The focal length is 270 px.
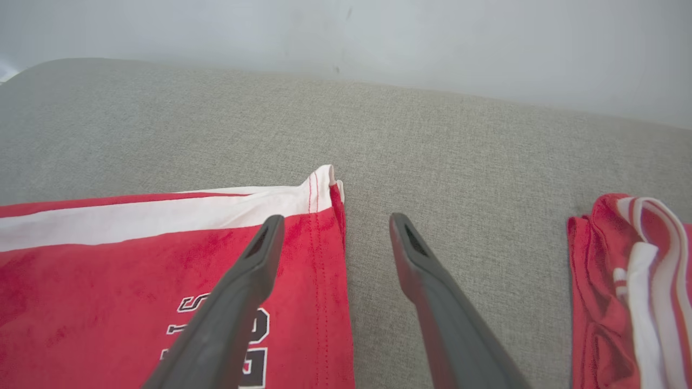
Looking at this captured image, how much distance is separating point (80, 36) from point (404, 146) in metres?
0.798

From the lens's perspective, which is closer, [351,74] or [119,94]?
[119,94]

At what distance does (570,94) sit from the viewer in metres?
0.372

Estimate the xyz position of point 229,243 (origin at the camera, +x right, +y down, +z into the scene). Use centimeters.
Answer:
(-7.8, 2.0, 17.9)

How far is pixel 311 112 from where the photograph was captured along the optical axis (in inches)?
10.38

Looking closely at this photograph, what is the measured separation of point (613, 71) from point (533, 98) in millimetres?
95

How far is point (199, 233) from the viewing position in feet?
0.605

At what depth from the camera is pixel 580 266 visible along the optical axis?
0.159 m

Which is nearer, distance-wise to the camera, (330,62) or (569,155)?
(569,155)

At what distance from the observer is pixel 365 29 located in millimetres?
388

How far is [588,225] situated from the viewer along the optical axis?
16.8cm

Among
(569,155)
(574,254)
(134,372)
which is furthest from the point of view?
(569,155)

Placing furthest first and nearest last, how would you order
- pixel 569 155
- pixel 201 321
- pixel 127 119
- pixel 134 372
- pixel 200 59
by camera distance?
pixel 200 59
pixel 127 119
pixel 569 155
pixel 134 372
pixel 201 321

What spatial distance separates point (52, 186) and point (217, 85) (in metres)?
0.188

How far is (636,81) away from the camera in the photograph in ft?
1.083

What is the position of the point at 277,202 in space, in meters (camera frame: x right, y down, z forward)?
(-0.049, -0.009, 0.190)

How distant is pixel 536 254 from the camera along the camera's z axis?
170 millimetres

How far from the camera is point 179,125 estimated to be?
0.863 ft

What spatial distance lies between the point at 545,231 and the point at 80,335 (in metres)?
0.305

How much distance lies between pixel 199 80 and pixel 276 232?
12.10 inches

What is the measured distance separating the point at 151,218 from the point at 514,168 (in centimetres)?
28.3

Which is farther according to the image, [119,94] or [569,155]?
[119,94]

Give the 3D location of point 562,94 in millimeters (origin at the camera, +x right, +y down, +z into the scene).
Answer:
(320, -177, 377)
